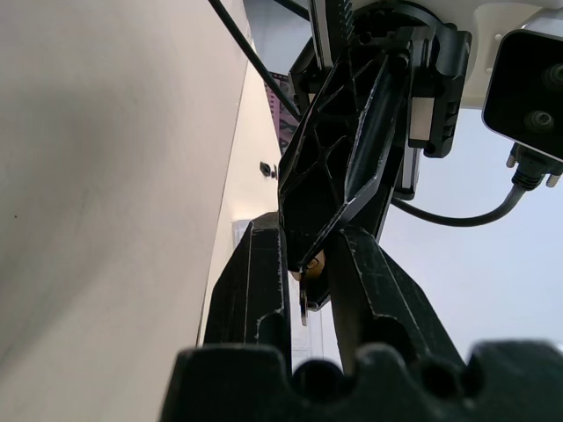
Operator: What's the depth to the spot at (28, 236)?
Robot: The depth is 6.2 inches.
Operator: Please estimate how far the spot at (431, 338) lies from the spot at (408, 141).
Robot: They're about 3.7 inches apart.
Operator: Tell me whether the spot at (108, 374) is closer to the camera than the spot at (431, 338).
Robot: No
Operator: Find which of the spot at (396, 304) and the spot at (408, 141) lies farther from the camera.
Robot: The more distant is the spot at (408, 141).
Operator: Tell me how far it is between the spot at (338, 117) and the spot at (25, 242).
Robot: Straight line: 5.9 inches.
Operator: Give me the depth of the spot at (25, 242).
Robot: Somewhere near 6.1 inches.
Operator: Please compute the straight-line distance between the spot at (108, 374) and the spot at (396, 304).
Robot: They're about 8.0 inches apart.
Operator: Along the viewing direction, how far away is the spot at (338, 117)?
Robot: 3.8 inches.
